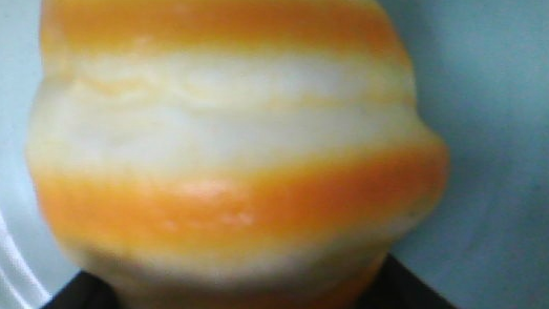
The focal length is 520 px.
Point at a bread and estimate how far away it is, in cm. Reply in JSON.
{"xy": [233, 153], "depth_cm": 7.3}
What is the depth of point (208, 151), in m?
0.073
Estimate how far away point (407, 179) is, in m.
0.084
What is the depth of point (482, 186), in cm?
12.3
